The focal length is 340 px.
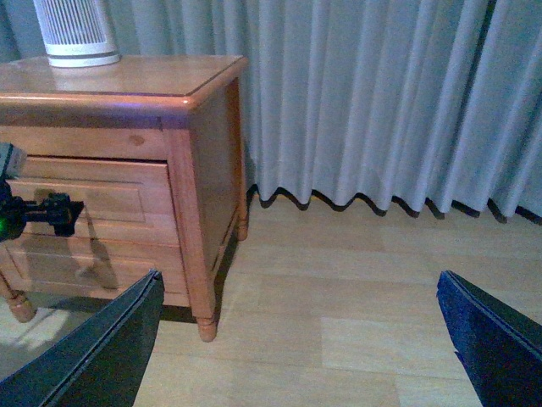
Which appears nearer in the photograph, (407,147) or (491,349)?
(491,349)

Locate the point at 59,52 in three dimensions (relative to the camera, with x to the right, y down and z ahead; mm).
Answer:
(-392, -288, 619)

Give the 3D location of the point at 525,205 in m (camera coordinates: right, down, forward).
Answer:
(0.812, -0.006, 1.067)

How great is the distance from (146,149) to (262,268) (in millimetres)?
525

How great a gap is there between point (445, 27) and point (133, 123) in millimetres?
810

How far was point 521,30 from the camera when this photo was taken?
82.4cm

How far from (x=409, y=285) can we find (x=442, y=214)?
40.5 centimetres

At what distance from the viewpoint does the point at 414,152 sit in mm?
1031

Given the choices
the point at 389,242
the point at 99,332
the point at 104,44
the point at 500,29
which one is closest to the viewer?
the point at 99,332

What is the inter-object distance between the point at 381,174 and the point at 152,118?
804 mm

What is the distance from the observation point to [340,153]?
105.0 cm

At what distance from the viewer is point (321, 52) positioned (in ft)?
2.888

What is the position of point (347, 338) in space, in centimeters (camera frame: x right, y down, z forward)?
(16.2, 27.8, 71.2)

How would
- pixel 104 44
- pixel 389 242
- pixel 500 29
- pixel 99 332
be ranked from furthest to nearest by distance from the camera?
pixel 389 242 > pixel 500 29 > pixel 104 44 > pixel 99 332

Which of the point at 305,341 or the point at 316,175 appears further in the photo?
the point at 316,175

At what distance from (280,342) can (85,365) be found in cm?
68.6

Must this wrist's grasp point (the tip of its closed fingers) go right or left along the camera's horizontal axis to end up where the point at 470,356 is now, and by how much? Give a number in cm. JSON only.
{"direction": "right", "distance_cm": 4.4}

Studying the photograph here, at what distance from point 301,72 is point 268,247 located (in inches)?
19.66

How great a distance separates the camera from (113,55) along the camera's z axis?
0.673 metres

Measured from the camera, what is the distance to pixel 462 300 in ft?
0.292

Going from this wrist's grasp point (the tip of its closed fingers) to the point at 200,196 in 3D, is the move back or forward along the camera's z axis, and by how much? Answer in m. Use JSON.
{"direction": "forward", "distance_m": 0.413}

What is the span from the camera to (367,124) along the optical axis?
3.268 feet

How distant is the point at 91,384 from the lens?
68 mm

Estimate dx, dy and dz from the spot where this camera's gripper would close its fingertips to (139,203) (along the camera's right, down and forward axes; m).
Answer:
(-0.208, -0.028, 0.410)

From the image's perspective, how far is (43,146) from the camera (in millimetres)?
473

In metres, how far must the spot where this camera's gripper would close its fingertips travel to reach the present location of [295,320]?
0.691

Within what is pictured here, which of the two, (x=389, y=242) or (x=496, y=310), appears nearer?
(x=496, y=310)
